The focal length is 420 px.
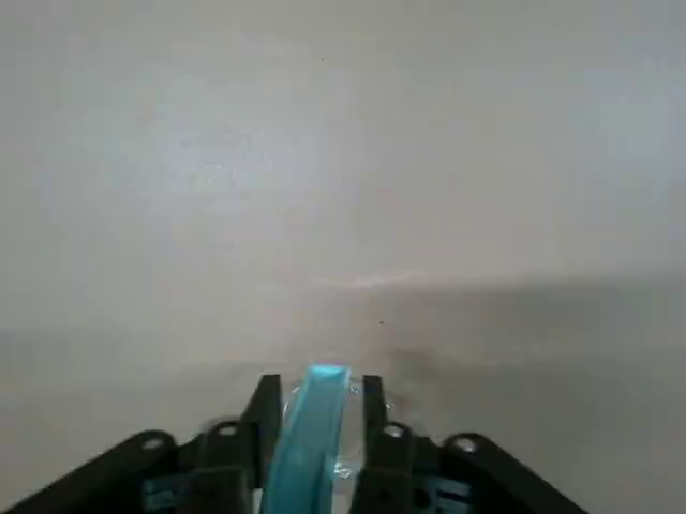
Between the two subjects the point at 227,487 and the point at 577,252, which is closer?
the point at 227,487

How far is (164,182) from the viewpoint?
26.2cm

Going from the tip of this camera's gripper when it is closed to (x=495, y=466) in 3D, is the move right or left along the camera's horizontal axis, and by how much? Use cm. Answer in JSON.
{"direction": "right", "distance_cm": 4.2}

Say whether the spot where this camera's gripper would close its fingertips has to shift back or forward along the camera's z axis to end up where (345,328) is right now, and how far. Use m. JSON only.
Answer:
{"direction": "forward", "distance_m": 0.106}

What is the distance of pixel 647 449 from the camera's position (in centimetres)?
25.7

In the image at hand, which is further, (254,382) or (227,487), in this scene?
(254,382)

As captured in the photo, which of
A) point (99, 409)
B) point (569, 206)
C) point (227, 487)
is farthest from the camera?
point (99, 409)

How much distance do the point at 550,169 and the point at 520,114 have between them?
38mm

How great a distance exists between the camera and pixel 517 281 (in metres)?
0.254

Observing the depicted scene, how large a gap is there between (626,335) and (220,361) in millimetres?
254

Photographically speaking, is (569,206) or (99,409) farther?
(99,409)

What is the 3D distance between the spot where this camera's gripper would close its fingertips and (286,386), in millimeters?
118

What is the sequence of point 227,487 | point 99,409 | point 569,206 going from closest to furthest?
point 227,487 < point 569,206 < point 99,409

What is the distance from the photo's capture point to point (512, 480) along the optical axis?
89 mm

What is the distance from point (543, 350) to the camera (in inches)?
10.08

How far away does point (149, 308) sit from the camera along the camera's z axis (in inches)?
10.58

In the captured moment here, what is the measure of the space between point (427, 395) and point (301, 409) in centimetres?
11.9

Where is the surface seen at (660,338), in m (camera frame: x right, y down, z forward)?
(0.193, 0.046, 0.252)

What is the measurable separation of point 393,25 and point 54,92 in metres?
0.217

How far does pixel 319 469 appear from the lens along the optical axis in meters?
0.141

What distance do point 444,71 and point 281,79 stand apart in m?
0.098

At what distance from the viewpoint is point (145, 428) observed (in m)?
0.275

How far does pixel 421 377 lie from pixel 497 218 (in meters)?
0.109

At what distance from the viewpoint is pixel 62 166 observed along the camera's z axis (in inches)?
10.44

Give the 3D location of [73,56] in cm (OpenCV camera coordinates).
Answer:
(-17.1, -13.0, 25.9)

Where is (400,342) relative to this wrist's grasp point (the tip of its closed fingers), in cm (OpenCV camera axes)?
(4.3, -0.1, 10.5)

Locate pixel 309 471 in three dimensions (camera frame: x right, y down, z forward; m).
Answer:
(-0.012, 0.070, 0.139)
